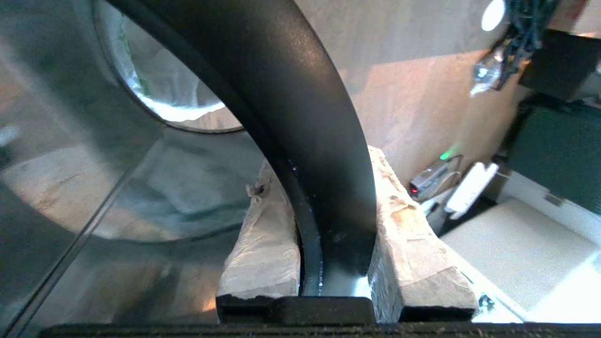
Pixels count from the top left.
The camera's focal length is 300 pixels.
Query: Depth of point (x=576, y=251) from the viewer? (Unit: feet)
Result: ~5.3 feet
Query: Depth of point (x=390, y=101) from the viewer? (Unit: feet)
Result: ~3.4 feet
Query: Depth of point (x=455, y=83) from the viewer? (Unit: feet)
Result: ~3.9 feet
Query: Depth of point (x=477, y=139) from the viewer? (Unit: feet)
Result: ~5.2 feet
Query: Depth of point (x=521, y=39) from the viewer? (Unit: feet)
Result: ~3.9 feet
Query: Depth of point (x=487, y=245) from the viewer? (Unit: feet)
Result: ~5.5 feet
